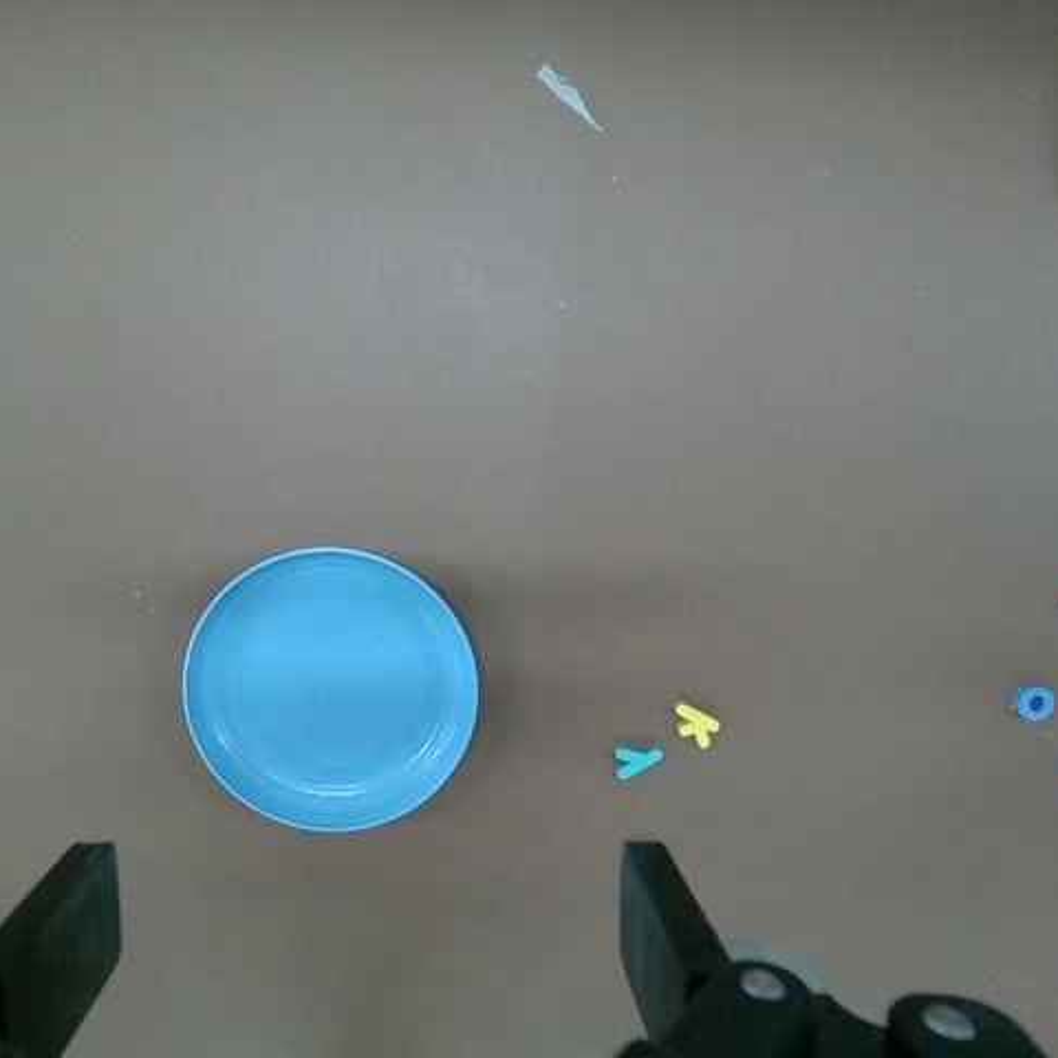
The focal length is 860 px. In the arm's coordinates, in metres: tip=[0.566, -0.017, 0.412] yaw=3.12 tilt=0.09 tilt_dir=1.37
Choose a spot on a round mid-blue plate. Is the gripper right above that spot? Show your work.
Round mid-blue plate: at (327, 662)
Spot straight below the gripper: (420, 519)
Offset right in the picture ≈ -0.066 m
Offset up in the picture ≈ -0.095 m
Picture right, in the arm's axes = (cos(yaw), sin(yaw)) = (cos(3.12), sin(3.12)) = (-1.000, 0.022)
Picture up, in the arm's axes = (-sin(yaw), cos(yaw)) = (-0.022, -1.000)
Move = offset right × picture right + offset up × picture up = -0.066 × (-1.000, 0.022) + (-0.095) × (-0.022, -1.000) = (0.068, 0.094) m
New position = tip + move = (0.566, -0.017) + (0.068, 0.094) = (0.634, 0.077) m
Length of the move = √(0.068² + 0.094²) = 0.116 m
Lined up (within 0.02 m)? 0.116 ≥ 0.02, so no
